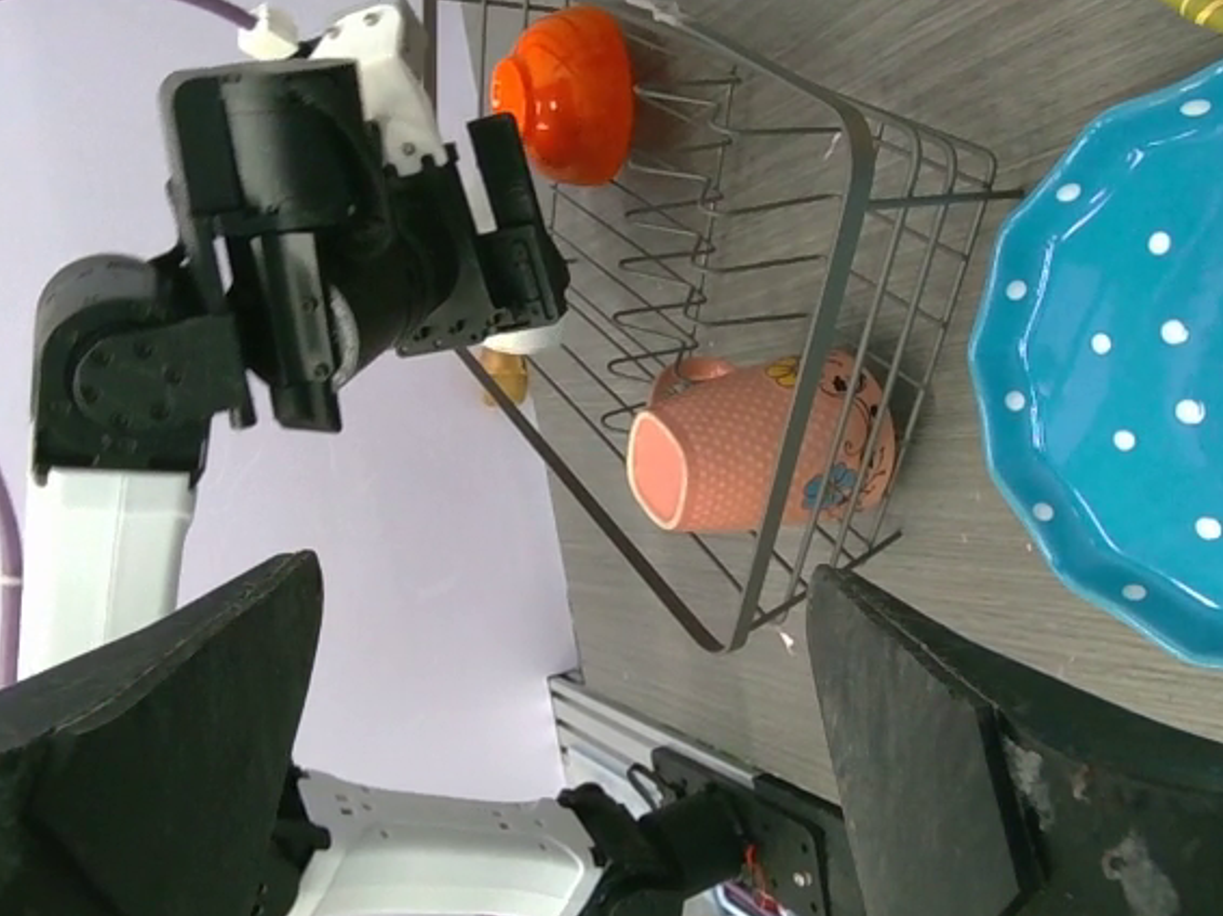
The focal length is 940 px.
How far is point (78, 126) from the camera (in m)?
0.755
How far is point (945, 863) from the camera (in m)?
0.093
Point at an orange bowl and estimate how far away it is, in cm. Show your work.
Pixel: (560, 89)
Opposite edges: (562, 11), (562, 180)
Span in the image = 180 - 11 = 169 px
Physical span: about 9.6 cm
Depth = focal length * physical span / span in the image = 940 * 9.6 / 169 = 53.4 cm
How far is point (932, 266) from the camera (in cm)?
42.0
